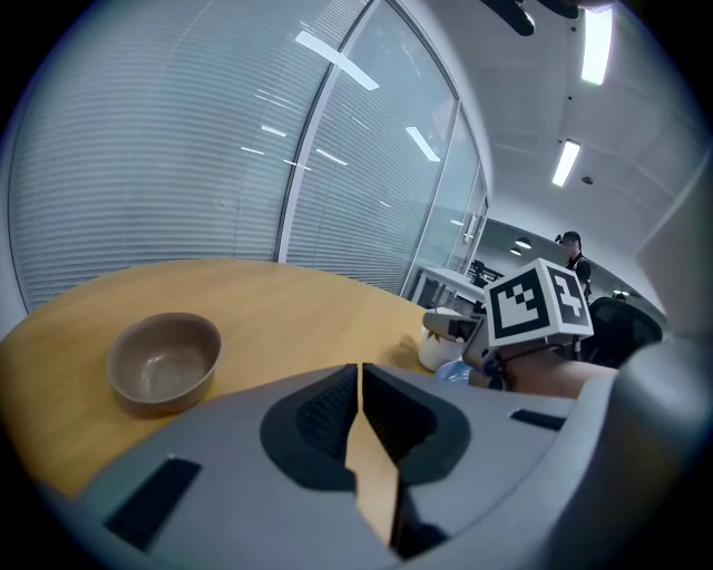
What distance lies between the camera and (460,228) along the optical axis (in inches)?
78.87

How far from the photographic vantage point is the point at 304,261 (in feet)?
2.380

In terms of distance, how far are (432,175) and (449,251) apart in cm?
118.8

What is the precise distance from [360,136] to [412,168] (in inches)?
17.96

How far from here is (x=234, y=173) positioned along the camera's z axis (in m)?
0.398

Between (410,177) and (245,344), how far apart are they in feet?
3.823

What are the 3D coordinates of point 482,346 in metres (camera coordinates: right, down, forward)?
(0.129, 0.063, 0.143)

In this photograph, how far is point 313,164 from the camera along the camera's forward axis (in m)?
0.552

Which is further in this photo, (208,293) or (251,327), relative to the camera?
(208,293)

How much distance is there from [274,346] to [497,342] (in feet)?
0.861

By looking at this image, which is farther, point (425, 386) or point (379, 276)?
point (379, 276)

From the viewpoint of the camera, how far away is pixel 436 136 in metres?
0.898

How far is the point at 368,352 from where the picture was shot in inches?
10.35

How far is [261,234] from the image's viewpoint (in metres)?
0.552

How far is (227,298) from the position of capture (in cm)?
27.7

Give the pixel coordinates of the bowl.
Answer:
[165,360]

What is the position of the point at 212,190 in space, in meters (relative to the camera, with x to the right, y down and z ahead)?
(-0.438, -0.288, 0.377)

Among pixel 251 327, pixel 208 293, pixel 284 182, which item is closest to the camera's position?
pixel 251 327
